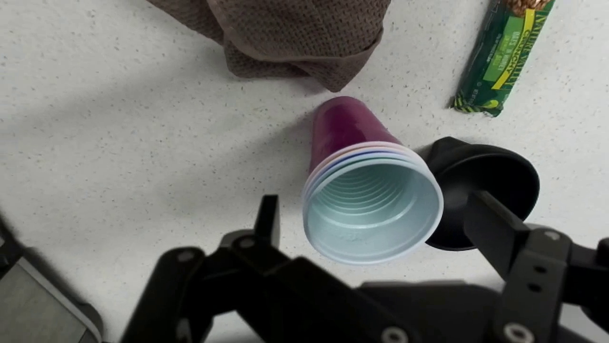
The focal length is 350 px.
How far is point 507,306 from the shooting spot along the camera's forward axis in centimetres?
7.9

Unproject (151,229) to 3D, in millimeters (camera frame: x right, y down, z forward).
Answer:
(-182, 68, 409)

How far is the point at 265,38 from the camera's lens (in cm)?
24.1

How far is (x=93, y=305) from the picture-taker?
0.48 m

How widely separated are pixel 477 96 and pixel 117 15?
12.29 inches

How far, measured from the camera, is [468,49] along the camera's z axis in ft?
1.02

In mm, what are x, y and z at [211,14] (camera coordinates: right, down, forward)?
(-68, -112, 249)

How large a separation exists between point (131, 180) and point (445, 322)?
35.9 cm

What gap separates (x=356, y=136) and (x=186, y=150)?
0.20m

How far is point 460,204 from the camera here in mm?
374

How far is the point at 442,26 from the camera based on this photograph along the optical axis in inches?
11.77

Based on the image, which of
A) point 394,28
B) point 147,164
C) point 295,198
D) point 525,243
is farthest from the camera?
point 295,198

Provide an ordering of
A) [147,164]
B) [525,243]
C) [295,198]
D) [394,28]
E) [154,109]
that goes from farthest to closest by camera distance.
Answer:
1. [295,198]
2. [147,164]
3. [154,109]
4. [394,28]
5. [525,243]

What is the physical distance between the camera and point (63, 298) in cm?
43.3

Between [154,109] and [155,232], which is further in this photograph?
[155,232]

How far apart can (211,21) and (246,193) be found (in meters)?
0.19

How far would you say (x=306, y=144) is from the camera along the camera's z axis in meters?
0.36

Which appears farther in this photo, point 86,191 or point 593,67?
point 86,191

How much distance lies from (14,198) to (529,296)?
18.32 inches

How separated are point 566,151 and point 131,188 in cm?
47.2

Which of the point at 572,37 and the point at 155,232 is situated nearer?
the point at 572,37

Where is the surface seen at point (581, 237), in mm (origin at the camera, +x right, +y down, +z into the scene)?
(358, 87, 455)

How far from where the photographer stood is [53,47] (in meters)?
0.29
